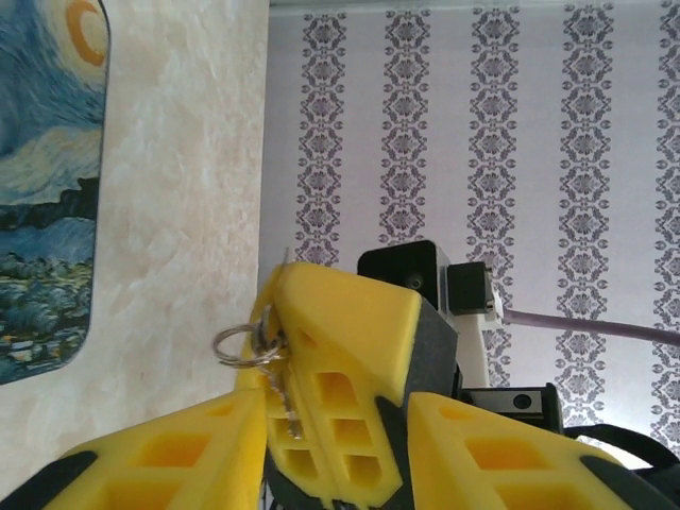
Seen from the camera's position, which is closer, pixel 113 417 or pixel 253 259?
pixel 113 417

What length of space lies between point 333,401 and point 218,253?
1.212 ft

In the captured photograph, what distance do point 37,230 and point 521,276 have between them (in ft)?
2.057

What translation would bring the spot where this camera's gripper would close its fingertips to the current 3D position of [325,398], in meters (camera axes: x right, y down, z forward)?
(-0.003, 0.000, 0.009)

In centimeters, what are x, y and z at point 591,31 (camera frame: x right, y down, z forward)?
(38.9, -34.2, 62.2)

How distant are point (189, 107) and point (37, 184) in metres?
0.280

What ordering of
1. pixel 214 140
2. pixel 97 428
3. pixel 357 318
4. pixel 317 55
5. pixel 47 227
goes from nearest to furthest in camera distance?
1. pixel 357 318
2. pixel 47 227
3. pixel 97 428
4. pixel 214 140
5. pixel 317 55

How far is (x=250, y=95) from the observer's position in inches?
21.00

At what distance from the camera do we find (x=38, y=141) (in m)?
0.121

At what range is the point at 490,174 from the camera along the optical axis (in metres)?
0.637

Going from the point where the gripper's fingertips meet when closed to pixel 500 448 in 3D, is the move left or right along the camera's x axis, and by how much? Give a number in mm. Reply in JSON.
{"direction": "right", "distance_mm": 28}

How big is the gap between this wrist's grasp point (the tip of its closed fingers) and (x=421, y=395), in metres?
0.020

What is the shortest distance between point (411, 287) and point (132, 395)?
0.743 ft

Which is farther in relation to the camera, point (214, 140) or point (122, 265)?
point (214, 140)

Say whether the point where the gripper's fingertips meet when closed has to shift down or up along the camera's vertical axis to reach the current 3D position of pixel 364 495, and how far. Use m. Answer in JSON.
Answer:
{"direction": "down", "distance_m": 0.026}

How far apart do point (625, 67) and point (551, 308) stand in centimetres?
37.5

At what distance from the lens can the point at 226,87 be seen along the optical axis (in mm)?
455

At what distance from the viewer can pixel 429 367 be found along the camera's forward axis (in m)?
0.114

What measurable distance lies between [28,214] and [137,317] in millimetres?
201

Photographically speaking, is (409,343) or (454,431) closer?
(454,431)

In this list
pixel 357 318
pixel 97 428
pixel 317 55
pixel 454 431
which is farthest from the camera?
pixel 317 55

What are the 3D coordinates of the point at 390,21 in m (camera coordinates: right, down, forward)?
(0.092, -0.379, 0.664)

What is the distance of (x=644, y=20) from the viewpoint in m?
0.612

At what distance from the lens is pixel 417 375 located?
0.345ft

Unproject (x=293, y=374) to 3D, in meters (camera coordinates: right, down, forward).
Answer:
(-0.010, 0.029, 0.104)

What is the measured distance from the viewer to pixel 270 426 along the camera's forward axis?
0.381 ft

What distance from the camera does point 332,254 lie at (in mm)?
664
